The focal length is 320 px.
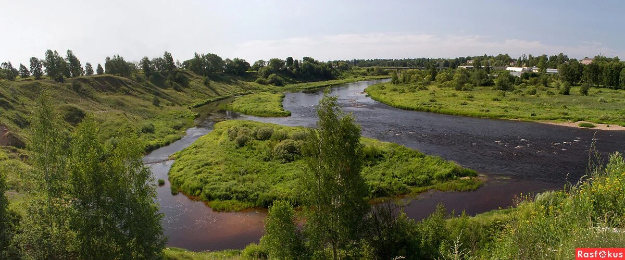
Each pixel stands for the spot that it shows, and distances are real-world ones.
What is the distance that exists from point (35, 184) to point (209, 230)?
12925 mm

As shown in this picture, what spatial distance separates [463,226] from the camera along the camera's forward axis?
659 inches

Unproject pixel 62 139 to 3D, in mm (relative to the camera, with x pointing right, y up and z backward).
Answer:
(-10728, -424, -13789)

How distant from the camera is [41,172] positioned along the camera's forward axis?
43.3 ft

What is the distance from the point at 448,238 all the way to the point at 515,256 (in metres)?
8.42

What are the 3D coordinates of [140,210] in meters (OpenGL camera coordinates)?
(-7.52, -3.54, -14.10)

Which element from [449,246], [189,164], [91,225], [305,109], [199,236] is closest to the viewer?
[91,225]

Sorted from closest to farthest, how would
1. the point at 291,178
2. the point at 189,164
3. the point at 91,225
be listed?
the point at 91,225 → the point at 291,178 → the point at 189,164

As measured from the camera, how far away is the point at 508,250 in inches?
373

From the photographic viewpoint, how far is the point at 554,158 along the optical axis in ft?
117

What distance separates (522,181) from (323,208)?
24.3m

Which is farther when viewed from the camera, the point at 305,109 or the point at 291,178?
the point at 305,109

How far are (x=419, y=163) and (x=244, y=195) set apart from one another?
721 inches

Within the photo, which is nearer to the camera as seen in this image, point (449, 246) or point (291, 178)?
point (449, 246)

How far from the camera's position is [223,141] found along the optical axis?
143ft

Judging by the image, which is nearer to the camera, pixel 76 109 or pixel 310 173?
pixel 310 173

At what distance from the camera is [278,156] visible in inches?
1426

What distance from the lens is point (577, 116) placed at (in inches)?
2136

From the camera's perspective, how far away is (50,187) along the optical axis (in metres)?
13.1

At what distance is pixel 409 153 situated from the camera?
36.2 m

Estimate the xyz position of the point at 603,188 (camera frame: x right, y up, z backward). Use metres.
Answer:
(9.01, -1.81, -9.97)

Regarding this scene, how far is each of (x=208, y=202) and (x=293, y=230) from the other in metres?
15.5

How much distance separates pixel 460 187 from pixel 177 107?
68.9 meters
